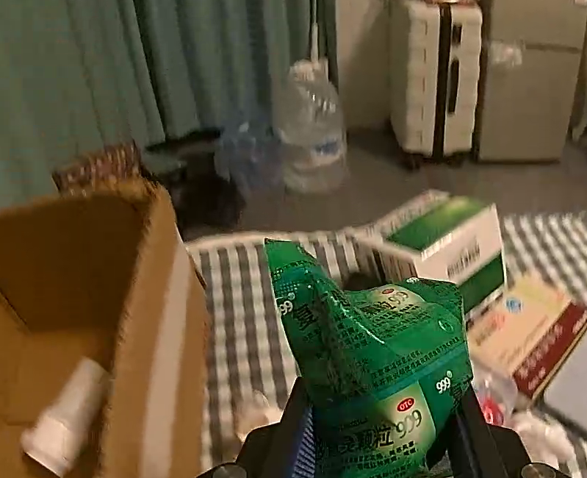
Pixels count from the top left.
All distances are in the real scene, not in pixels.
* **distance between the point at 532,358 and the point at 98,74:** 1.80 meters
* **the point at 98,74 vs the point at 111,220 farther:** the point at 98,74
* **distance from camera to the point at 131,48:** 1.77 meters
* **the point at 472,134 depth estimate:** 1.60 meters
